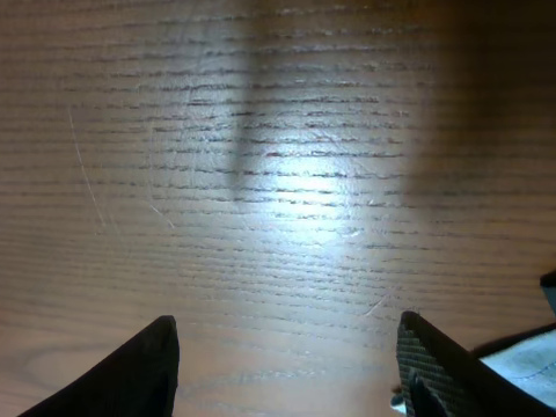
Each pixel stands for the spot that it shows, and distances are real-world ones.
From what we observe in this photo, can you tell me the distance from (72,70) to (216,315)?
0.099 metres

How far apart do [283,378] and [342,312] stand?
5.8 cm

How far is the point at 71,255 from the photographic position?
0.139 metres

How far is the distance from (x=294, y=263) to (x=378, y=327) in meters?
0.044

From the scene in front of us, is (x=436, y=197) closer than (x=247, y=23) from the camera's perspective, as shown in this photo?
No

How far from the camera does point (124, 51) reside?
88 millimetres

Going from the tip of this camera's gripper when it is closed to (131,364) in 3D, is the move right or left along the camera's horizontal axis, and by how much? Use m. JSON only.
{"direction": "left", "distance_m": 0.029}

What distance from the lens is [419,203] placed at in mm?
103

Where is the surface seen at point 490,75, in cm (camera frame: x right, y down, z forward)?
(4.6, -2.9, 8.0)

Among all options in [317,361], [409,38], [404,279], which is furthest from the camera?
[317,361]

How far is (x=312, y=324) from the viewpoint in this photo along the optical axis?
0.473 feet

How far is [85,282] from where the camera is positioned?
0.149m

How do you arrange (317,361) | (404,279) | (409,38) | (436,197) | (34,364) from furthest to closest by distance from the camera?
1. (34,364)
2. (317,361)
3. (404,279)
4. (436,197)
5. (409,38)

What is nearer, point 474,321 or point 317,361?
point 474,321

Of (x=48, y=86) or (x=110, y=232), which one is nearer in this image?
(x=48, y=86)

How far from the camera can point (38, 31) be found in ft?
0.290

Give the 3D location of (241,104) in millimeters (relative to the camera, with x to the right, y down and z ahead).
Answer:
(-9, -25, 93)

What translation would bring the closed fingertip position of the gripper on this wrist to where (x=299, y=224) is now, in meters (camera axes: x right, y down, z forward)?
(0.005, -0.030, 0.019)

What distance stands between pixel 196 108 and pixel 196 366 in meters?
0.132

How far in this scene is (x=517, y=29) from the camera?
73 mm

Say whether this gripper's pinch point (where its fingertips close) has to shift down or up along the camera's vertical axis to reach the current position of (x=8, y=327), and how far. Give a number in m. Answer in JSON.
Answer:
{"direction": "down", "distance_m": 0.022}

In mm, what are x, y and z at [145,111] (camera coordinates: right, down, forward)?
(-34, -25, 98)

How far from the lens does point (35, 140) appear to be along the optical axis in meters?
0.109

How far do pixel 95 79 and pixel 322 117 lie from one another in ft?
0.188

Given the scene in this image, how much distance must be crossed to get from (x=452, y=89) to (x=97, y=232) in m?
0.116

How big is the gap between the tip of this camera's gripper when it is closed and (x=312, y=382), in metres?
0.091

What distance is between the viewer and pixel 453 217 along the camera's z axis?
0.104 metres
